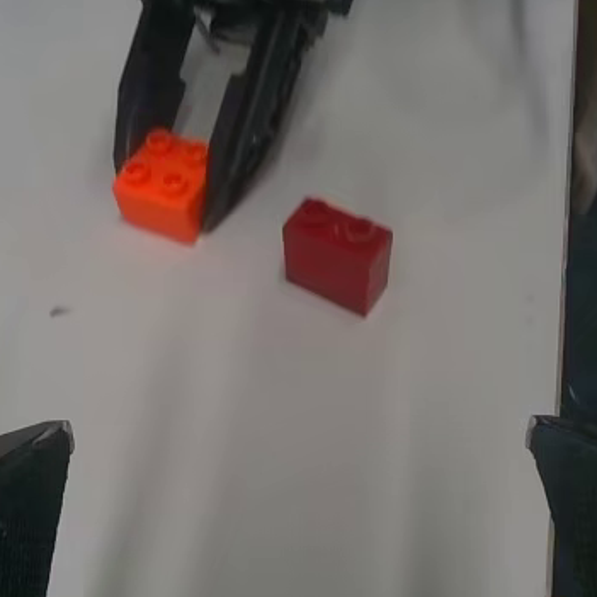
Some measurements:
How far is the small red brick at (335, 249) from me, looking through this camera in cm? roughly 20.6 cm
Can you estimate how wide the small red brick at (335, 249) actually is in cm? roughly 3.6 cm
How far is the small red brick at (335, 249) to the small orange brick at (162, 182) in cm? roughly 7.1 cm
